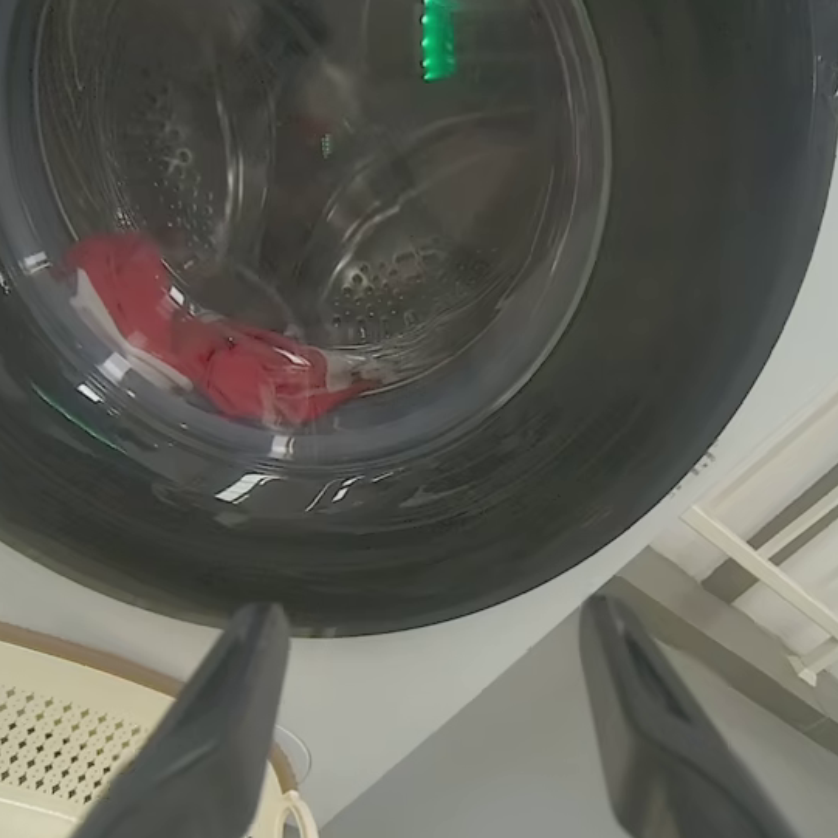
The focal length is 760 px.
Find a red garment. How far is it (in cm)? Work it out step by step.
Pixel: (264, 377)
Edges: (70, 252), (323, 414)
Size in pixels = √((323 - 70)² + (414 - 252)²) = 300 px
True size ≈ 16.2 cm
Depth = focal length · true size / size in pixels = 760 · 16.2 / 300 = 41.0 cm
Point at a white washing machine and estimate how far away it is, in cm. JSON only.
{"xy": [118, 295], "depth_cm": 41.6}
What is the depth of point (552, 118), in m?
0.35
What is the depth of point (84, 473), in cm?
39.5
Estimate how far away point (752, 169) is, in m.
0.32
